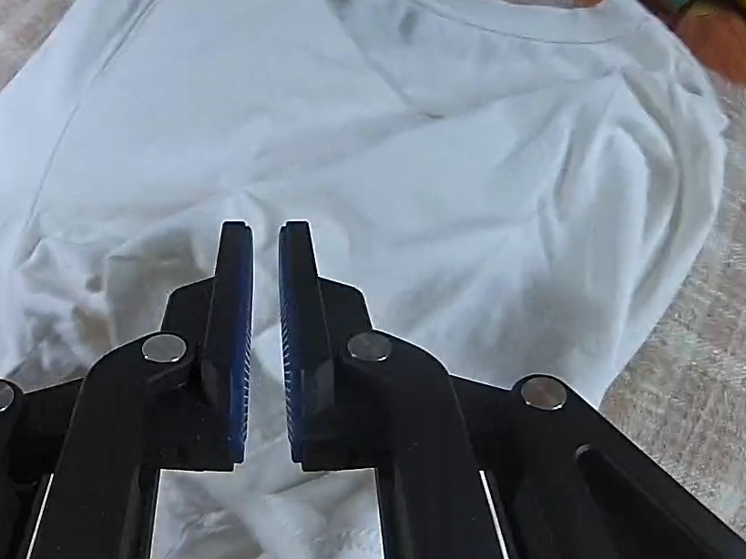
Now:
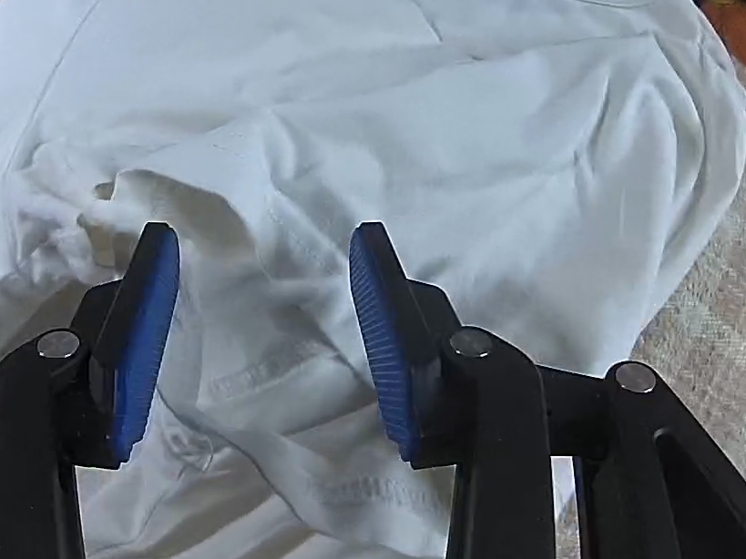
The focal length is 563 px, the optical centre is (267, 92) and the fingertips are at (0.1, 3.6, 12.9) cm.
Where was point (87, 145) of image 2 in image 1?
[82, 239]
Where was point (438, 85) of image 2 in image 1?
[401, 148]
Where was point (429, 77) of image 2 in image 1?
[391, 142]
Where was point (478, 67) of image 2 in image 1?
[441, 126]
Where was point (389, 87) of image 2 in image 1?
[352, 156]
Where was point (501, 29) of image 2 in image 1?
[469, 84]
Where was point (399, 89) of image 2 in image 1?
[362, 157]
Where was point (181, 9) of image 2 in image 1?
[159, 99]
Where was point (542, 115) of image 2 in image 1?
[506, 166]
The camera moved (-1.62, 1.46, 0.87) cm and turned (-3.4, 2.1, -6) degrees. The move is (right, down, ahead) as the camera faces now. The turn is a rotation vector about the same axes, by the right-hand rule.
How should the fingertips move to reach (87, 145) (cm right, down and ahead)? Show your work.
Same point in image 1: (82, 239)
Lens distortion: too large to triangulate
Depth by eye ~ 15.4 cm
Right of the camera ~ -5.1 cm
Down from the camera ~ 1.5 cm
From the fingertips = (right, down, depth) - fingertips = (-5.1, 1.5, 15.4) - (0.1, 3.6, 12.9) = (-5.2, -2.1, 2.5) cm
Between the fingers? no
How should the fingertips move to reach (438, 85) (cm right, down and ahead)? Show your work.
Same point in image 1: (401, 148)
Lens distortion: small
Without the rotation = (401, 148) rotated by (3.4, -2.1, 6) degrees = (374, 127)
Parallax in x = 374 - 438 = -64 px
Pixels from centre = 374 - 267 = 107 px
Depth = (focal length * move right - pixels from centre * move ahead) / parallax = (563 * (-1.62) - 107 * 0.87) / (-64) = (-912.06 - 93.09) / (-64) = -1005.15 / (-64) = 15.7 cm
Right of the camera ~ 5.0 cm
Down from the camera ~ -0.2 cm
From the fingertips = (right, down, depth) - fingertips = (5.0, -0.2, 15.7) - (0.1, 3.6, 12.9) = (4.9, -3.8, 2.8) cm
Between the fingers? no
